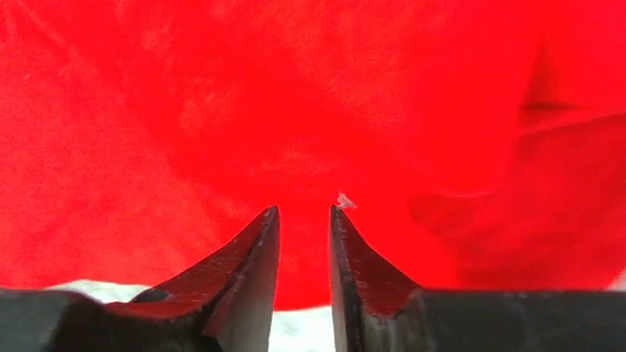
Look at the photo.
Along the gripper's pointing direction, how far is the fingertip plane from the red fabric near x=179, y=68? 7.9 cm more.
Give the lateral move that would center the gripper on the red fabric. 6.0 cm left, more or less.
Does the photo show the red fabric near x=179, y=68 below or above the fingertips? In the photo, the red fabric near x=179, y=68 is above the fingertips.
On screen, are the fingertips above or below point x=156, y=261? In the image, the fingertips are above point x=156, y=261.
